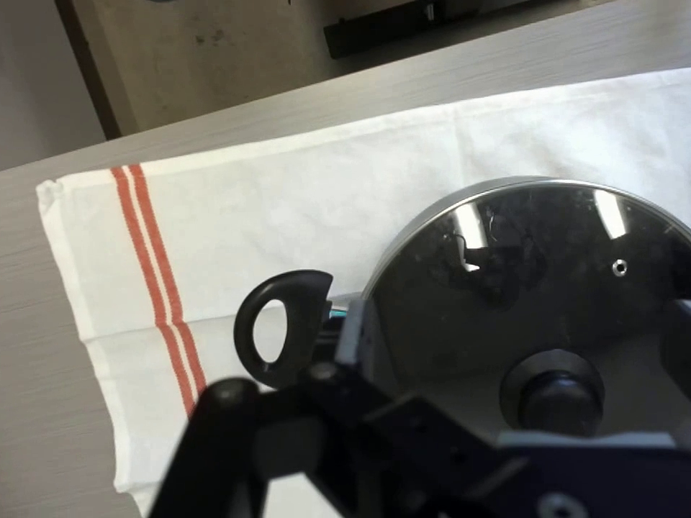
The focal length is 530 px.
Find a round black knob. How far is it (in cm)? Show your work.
Position in the image: (561, 407)
Edge pixels: (521, 396), (602, 408)
Span in pixels = √((602 - 521)² + (408 - 396)²) = 82 px
Real span ≈ 4.5 cm
Depth = focal length × real span / span in pixels = 530 × 4.5 / 82 = 29.1 cm
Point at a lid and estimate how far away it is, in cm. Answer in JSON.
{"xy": [528, 278], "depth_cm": 32.6}
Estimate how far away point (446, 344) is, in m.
0.338
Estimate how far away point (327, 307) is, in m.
0.354
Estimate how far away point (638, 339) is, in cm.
32.6
